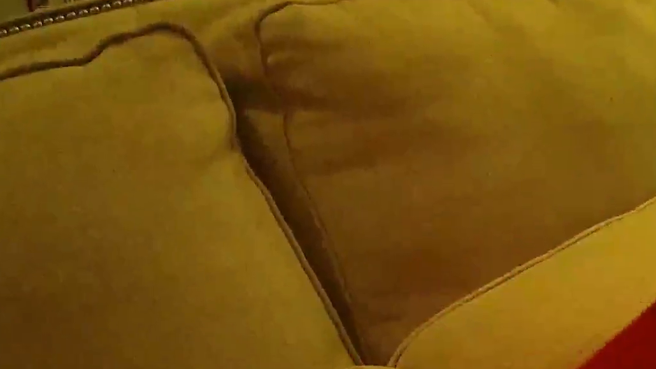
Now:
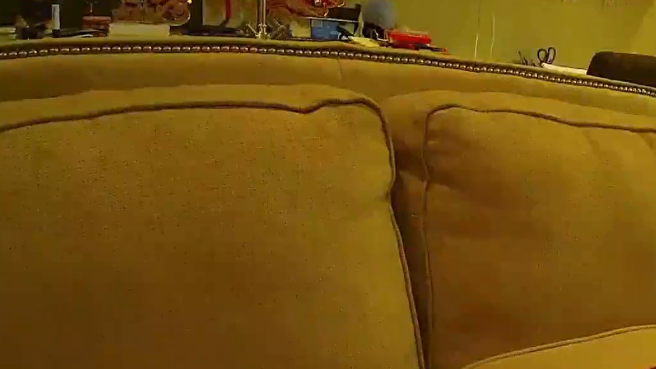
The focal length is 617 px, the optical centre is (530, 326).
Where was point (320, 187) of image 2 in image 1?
[127, 152]
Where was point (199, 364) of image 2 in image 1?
out of view
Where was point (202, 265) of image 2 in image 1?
out of view
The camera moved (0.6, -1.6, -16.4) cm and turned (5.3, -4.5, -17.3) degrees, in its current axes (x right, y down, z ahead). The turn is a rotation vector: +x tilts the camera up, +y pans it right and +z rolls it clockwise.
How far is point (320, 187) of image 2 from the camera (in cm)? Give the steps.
In image 1: (127, 152)
Lens distortion: too large to triangulate
Estimated depth ~ 57.0 cm
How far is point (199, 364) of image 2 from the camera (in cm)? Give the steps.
In image 1: out of view, so can't triangulate
Estimated depth ~ 49.3 cm
